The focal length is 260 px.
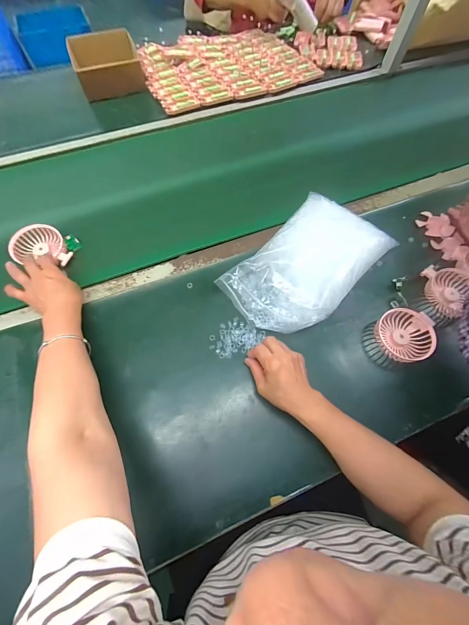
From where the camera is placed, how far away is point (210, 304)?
0.475 m

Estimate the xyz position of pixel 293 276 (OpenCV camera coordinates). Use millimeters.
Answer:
(107, -66, 477)

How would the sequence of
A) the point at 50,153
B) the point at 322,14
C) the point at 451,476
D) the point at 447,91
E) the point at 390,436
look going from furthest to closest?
the point at 322,14
the point at 447,91
the point at 50,153
the point at 451,476
the point at 390,436

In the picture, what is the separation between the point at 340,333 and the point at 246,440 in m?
0.238

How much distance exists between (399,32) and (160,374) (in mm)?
1155

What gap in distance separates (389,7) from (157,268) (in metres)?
1.358

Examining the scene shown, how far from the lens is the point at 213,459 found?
38.3 cm

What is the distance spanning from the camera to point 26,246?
505 mm

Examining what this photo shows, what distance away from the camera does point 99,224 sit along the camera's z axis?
0.594 m

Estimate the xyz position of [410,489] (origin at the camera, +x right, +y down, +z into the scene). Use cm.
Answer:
(21.3, 21.4, 32.1)

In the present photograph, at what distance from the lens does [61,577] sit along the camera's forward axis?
0.180 metres

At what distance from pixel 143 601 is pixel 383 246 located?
56.3 cm

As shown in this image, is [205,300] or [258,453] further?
[205,300]

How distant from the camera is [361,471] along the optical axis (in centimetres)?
34.4

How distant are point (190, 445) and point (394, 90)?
1.129 m

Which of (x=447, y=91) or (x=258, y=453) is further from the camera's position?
(x=447, y=91)

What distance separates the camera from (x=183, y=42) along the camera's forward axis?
90.9 centimetres

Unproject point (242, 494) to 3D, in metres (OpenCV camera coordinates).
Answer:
(0.012, 0.253, 0.366)

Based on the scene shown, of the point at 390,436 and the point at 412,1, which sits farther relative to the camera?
the point at 412,1

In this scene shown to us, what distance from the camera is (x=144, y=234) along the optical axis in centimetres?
63.0

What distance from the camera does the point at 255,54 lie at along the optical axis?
840mm

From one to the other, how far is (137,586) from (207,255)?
1.488 ft

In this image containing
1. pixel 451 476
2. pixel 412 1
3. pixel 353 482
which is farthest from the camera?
pixel 412 1
